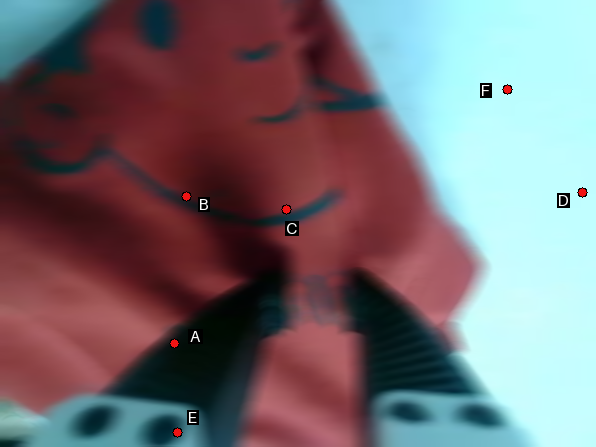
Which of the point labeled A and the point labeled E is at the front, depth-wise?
the point labeled E
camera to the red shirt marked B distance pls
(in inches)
4.9 inches
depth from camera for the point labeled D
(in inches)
5.2 inches
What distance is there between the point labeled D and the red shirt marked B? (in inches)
4.8 inches
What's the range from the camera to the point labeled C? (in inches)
4.8 inches
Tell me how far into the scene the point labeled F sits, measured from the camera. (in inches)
4.7 inches
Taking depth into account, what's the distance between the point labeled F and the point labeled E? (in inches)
4.7 inches
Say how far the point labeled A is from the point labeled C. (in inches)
1.9 inches
